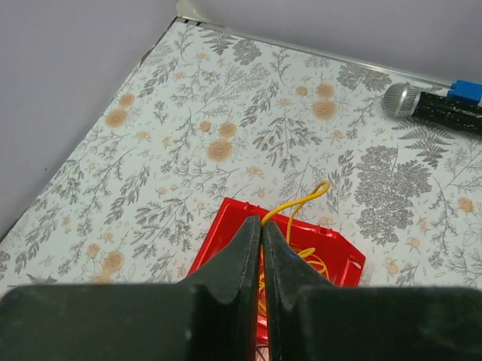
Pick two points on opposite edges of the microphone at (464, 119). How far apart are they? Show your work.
Physical size ≈ 4.1 cm
Opposite edges: (462, 131), (469, 103)
Size in pixels = √((469 − 462)² + (131 − 103)²) = 29 px
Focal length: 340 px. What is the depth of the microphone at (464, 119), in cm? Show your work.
Depth = focal length × physical size ÷ size in pixels = 340 × 4.1 ÷ 29 = 48.1 cm
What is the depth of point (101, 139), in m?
0.561
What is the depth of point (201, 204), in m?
0.490
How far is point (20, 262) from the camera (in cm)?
47.4
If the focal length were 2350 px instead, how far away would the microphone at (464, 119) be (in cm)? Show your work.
Depth = focal length × physical size ÷ size in pixels = 2350 × 4.1 ÷ 29 = 332.2 cm
